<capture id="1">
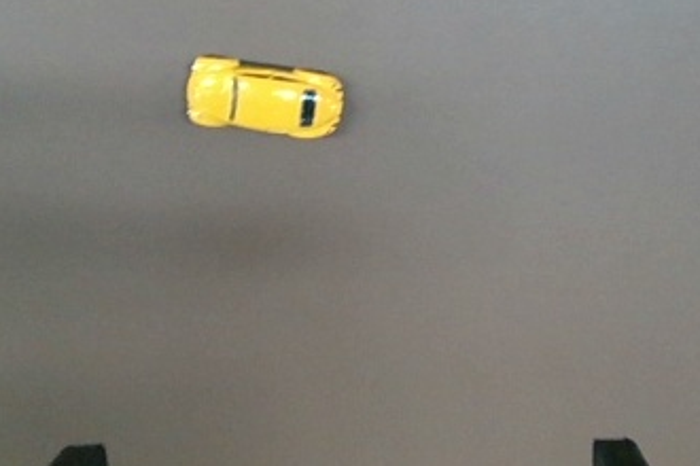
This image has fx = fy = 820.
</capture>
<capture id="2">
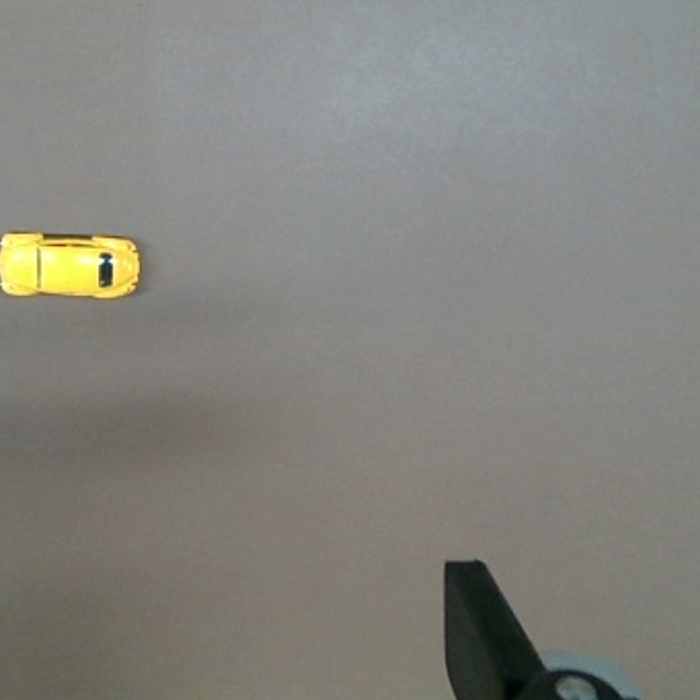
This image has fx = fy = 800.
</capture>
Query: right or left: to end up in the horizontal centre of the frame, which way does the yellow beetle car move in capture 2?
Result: right
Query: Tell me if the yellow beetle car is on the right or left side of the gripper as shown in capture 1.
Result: left
